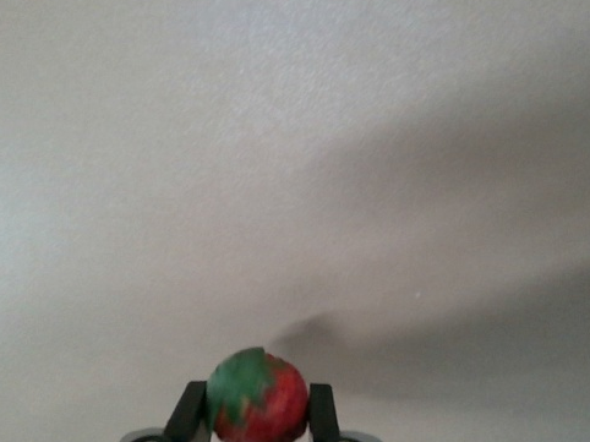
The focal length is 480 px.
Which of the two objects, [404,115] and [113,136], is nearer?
[404,115]

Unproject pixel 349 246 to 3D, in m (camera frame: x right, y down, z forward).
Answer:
(0.019, 0.009, 0.169)

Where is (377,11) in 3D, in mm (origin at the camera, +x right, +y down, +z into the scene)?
(25, -64, 147)

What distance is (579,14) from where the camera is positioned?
132 mm

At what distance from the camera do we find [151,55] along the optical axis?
0.572 ft

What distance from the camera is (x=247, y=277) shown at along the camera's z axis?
185 mm

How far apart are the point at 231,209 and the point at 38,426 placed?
0.567ft

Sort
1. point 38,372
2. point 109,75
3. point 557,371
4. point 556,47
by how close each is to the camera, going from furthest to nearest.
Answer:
point 38,372 > point 109,75 > point 557,371 > point 556,47

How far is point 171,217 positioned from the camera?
0.189 meters

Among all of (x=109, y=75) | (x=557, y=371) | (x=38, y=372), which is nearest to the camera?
(x=557, y=371)

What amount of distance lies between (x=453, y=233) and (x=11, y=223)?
0.191m

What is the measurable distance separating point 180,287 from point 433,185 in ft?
0.356

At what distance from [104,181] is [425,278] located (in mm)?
131

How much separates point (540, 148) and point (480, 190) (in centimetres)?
2.1

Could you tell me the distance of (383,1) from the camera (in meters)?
0.146

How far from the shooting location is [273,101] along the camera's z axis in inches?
6.47

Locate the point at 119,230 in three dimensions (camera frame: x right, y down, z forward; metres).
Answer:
(-0.074, 0.004, 0.197)

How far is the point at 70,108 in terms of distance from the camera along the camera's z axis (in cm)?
18.9

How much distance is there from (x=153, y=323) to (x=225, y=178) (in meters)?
0.076

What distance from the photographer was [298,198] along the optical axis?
0.559 feet

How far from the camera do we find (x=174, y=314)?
200 millimetres

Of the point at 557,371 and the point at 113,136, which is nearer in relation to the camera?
the point at 557,371
